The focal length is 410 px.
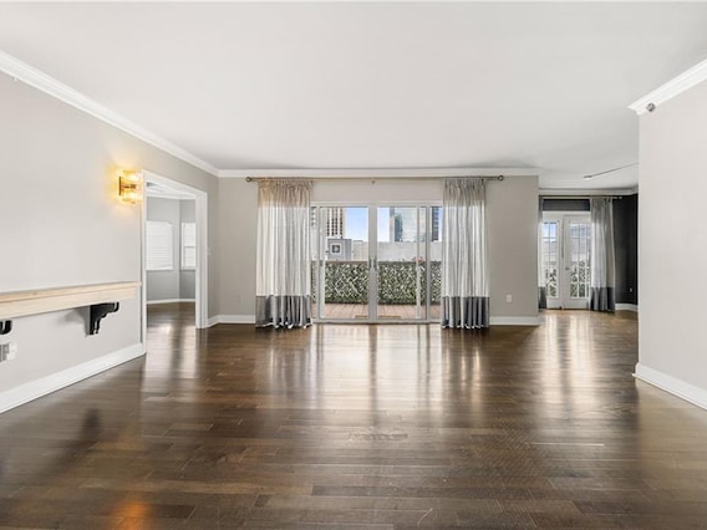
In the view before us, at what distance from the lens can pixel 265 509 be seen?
178 cm

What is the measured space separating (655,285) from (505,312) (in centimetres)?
318

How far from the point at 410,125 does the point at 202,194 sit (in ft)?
11.8

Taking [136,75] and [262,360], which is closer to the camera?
[136,75]

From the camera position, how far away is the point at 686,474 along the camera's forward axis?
2.01 meters

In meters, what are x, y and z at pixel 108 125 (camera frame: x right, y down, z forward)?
(-2.41, -1.38, 4.07)

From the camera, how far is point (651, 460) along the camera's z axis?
2154mm

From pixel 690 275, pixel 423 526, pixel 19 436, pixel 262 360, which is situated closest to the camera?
pixel 423 526

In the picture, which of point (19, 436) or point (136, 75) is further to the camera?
point (136, 75)

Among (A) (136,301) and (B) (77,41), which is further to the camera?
(A) (136,301)

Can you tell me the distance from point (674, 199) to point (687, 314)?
0.93 m

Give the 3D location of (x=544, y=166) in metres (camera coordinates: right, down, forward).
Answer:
(2.97, -1.54, 6.24)

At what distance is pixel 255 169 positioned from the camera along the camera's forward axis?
6.67 meters

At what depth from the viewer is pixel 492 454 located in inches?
88.2

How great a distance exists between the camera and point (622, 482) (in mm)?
1955

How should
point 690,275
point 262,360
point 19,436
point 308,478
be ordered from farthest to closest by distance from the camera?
point 262,360 → point 690,275 → point 19,436 → point 308,478

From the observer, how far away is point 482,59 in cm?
285

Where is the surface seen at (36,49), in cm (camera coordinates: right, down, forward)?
(-214, -146, 280)

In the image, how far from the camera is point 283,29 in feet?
8.23

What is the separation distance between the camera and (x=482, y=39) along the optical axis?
2589mm

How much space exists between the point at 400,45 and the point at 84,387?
145 inches

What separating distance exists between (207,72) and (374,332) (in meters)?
4.02

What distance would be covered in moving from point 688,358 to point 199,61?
430 centimetres
